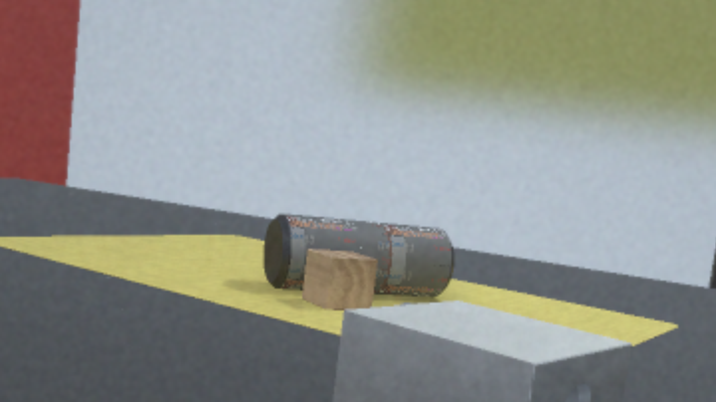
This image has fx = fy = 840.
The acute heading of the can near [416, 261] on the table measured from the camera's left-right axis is 22°.
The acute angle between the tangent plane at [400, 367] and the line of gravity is 0°.
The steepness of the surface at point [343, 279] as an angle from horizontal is 90°.
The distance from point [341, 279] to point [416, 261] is 9 cm.
